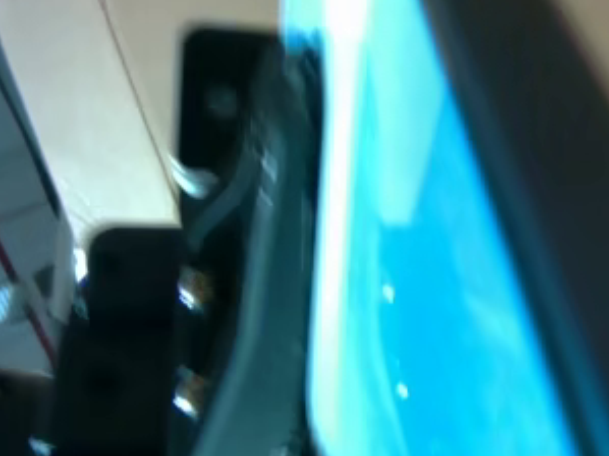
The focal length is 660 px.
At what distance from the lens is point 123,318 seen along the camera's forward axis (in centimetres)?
15.2

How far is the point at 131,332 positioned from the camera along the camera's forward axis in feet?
0.499

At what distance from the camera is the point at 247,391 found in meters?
0.100

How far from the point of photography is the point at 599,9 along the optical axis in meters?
0.760

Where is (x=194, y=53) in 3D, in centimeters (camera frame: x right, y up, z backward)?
(-2.7, 4.5, -17.9)

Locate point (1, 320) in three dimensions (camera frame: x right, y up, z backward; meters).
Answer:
(-1.408, -0.443, -3.416)

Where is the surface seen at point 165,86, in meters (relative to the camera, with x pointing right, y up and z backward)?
(-0.164, 0.173, -0.857)

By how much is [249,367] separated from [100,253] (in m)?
0.071

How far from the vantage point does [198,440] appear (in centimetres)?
10.8

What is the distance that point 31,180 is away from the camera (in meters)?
3.452

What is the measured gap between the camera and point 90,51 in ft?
2.850

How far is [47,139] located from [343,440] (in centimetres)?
89.2

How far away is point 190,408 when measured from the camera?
0.112 m

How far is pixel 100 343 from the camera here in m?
0.153

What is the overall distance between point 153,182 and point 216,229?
774 millimetres
